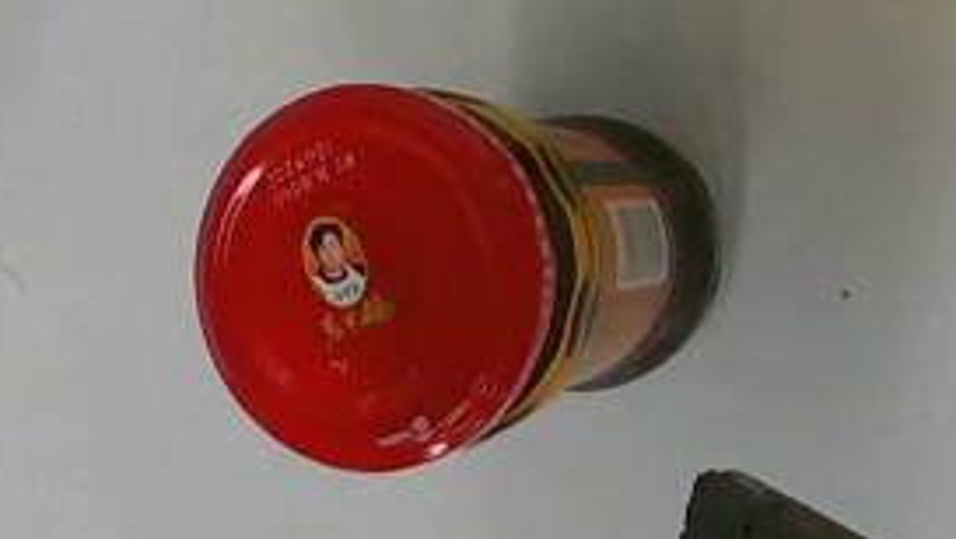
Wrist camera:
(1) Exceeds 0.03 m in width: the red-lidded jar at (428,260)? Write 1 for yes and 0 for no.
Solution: 1
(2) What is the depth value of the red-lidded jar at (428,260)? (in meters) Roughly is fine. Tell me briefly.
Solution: About 0.22 m.
